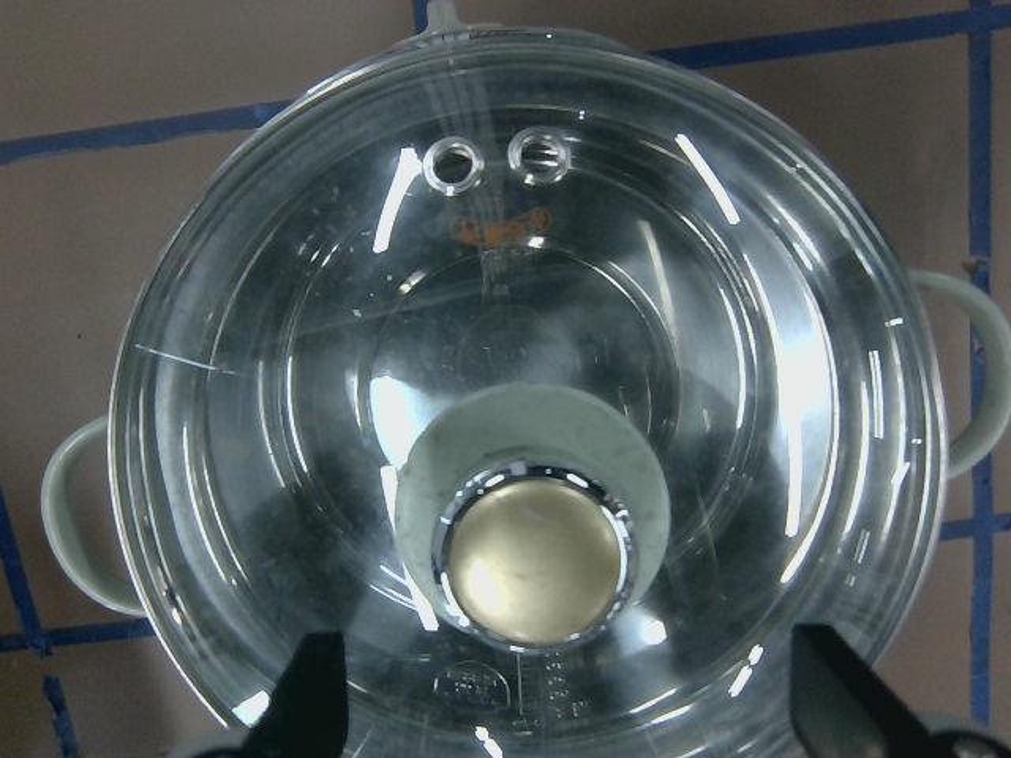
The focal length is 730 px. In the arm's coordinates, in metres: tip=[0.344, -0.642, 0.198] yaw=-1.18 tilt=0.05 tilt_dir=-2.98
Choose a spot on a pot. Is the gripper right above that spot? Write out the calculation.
Pot: pixel (482, 427)
Where the gripper would land: (564, 648)
Error right in the image ≈ -0.017 m
Error up in the image ≈ 0.047 m
Image right, in the arm's axes = (cos(yaw), sin(yaw)) = (cos(-1.18), sin(-1.18)) = (0.381, -0.925)
Image up, in the arm's axes = (-sin(yaw), cos(yaw)) = (0.925, 0.381)
Move = error right * image right + error up * image up = -0.017 * (0.381, -0.925) + 0.047 * (0.925, 0.381) = (0.037, 0.034) m
New position = tip + move = (0.344, -0.642) + (0.037, 0.034) = (0.381, -0.608) m
Length of the move = sqrt(0.037^2 + 0.034^2) = 0.050 m
Lined up (within 0.02 m)? 0.050 >= 0.02, so no
